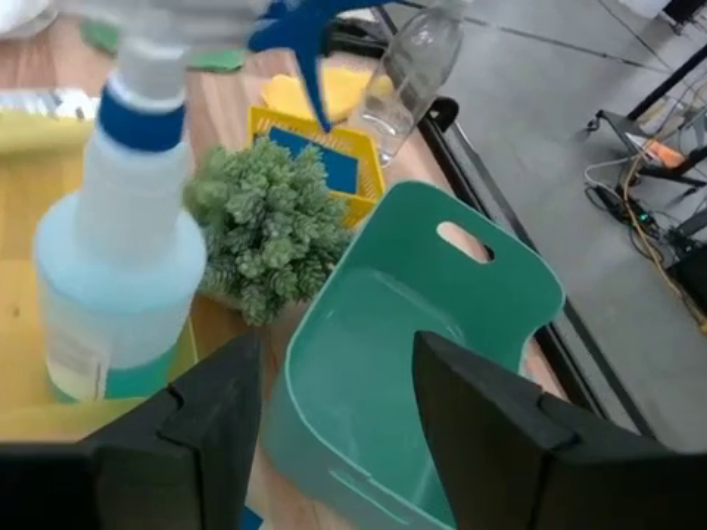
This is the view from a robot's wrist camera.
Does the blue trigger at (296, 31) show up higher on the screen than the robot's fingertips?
yes
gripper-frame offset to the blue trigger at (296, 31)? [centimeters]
1.1 to the left, 7.5 up, 9.5 forward
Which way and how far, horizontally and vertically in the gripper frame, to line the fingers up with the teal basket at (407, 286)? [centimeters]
10.7 to the right, 14.4 down
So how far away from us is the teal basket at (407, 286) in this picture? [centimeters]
51.7
